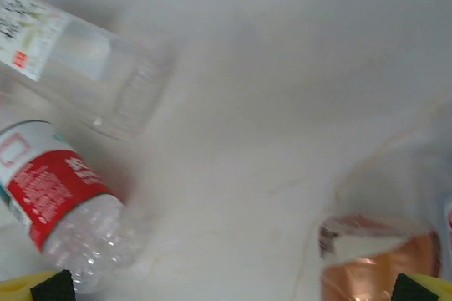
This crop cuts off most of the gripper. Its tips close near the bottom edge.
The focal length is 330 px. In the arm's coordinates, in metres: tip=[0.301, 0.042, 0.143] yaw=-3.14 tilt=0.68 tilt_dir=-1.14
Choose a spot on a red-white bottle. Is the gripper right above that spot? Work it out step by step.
Red-white bottle: at (71, 216)
Where the gripper would land: (294, 249)
Offset right in the image ≈ -0.134 m
Offset up in the image ≈ 0.020 m
Image right, in the arm's axes = (cos(yaw), sin(yaw)) = (cos(-3.14), sin(-3.14)) = (-1.000, -0.002)
Image up, in the arm's axes = (-sin(yaw), cos(yaw)) = (0.002, -1.000)
Move = offset right × image right + offset up × image up = -0.134 × (-1.000, -0.002) + 0.020 × (0.002, -1.000) = (0.134, -0.020) m
Target = tip + move = (0.301, 0.042) + (0.134, -0.020) = (0.435, 0.022) m
Length of the move = √(0.134² + (-0.020)²) = 0.135 m
Lined up (within 0.02 m)? 0.135 ≥ 0.02, so no
